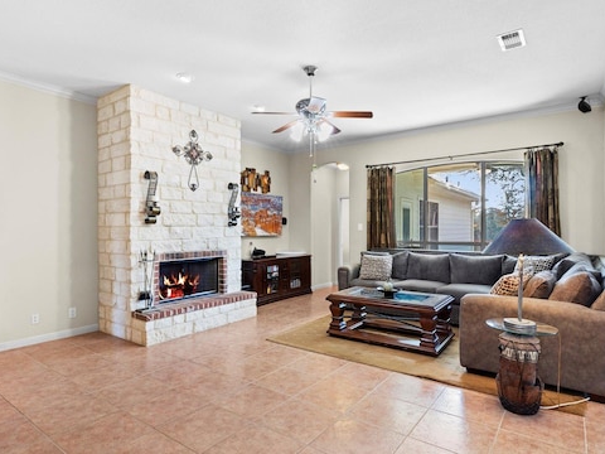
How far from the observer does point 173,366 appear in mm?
3417

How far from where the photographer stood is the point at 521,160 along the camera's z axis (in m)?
5.35

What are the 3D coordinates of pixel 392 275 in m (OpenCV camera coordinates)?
(1.41, 0.76, 5.87)

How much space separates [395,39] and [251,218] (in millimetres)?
4211

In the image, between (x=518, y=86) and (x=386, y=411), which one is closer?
(x=386, y=411)

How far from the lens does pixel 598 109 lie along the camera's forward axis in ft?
15.8

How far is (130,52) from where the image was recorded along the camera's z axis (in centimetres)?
342

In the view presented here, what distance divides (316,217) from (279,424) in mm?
5560

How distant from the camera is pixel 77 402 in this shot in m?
2.70

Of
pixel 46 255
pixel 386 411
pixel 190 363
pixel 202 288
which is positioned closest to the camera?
pixel 386 411

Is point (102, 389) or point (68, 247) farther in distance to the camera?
point (68, 247)

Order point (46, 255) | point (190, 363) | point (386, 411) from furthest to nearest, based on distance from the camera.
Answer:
point (46, 255) > point (190, 363) > point (386, 411)

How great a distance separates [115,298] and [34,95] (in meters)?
2.45

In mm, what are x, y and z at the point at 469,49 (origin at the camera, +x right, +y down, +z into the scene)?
(1516, -1609, 3414)

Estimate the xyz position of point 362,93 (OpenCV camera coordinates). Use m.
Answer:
(0.72, -1.59, 4.48)

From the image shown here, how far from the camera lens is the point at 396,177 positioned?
6.52 metres

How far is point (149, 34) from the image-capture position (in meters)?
3.11

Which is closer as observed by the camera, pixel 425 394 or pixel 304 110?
pixel 425 394

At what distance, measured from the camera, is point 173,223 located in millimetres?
4609

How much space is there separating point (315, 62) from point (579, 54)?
8.08 ft

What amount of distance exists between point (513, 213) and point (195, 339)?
15.3 feet

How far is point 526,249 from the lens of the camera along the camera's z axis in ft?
8.24

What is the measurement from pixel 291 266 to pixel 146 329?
323 centimetres
